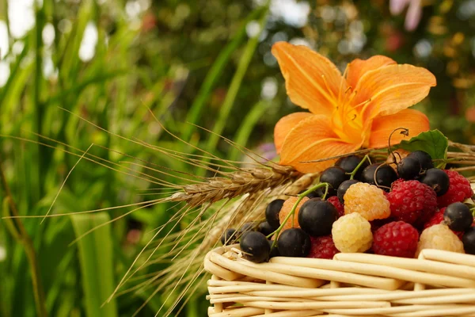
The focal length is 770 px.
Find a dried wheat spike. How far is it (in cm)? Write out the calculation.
Location: (236, 184)
Edges: (168, 200), (299, 173)
Size in the image = √((299 - 168)² + (200 - 173)²) = 134 px
Real size ≈ 6.3 cm
Distance from the camera = focal length · real size / size in the image = 770 · 6.3 / 134 = 36.2 cm
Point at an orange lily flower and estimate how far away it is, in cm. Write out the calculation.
Location: (345, 105)
Edges: (275, 124), (434, 85)
Size in the image = √((434 - 275)² + (124 - 85)²) = 164 px
Real size ≈ 8.5 cm
Distance from the camera = focal length · real size / size in the image = 770 · 8.5 / 164 = 39.9 cm
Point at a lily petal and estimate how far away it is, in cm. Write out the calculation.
Location: (392, 89)
Edges: (352, 103), (433, 75)
Size in the image = √((433 - 352)² + (103 - 75)²) = 86 px
Real size ≈ 4.3 cm
Distance from the camera = focal length · real size / size in the image = 770 · 4.3 / 86 = 38.5 cm
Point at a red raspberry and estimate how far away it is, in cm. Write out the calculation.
Location: (412, 201)
Edges: (388, 200), (436, 203)
Size in the image = √((436 - 388)² + (203 - 200)²) = 48 px
Real size ≈ 2.1 cm
Distance from the camera = focal length · real size / size in the image = 770 · 2.1 / 48 = 33.7 cm
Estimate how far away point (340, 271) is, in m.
0.32
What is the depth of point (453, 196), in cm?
35.4
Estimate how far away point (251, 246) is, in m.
0.33
